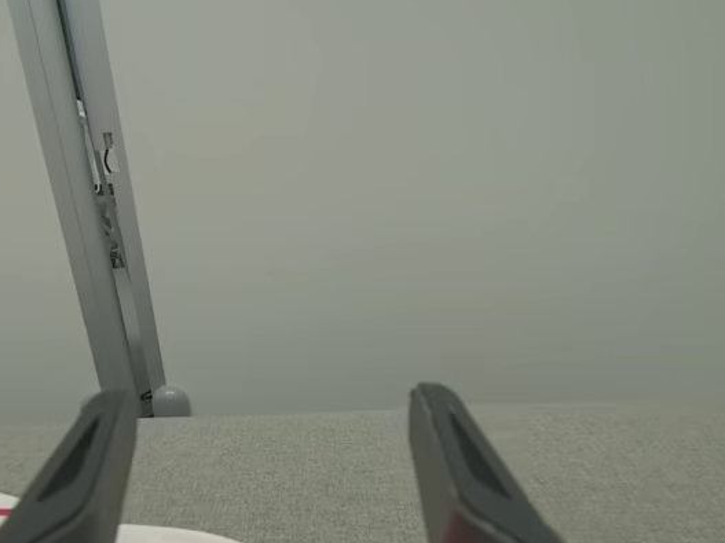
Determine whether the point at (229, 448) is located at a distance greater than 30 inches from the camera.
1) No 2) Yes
1) No
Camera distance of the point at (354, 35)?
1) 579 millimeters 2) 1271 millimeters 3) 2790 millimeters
1) 579 millimeters
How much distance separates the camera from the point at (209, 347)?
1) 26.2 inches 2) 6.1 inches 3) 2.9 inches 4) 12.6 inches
1) 26.2 inches
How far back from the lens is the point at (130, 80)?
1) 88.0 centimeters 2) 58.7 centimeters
2) 58.7 centimeters
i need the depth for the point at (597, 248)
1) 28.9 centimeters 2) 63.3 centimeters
2) 63.3 centimeters
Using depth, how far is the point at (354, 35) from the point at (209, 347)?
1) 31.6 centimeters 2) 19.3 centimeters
1) 31.6 centimeters
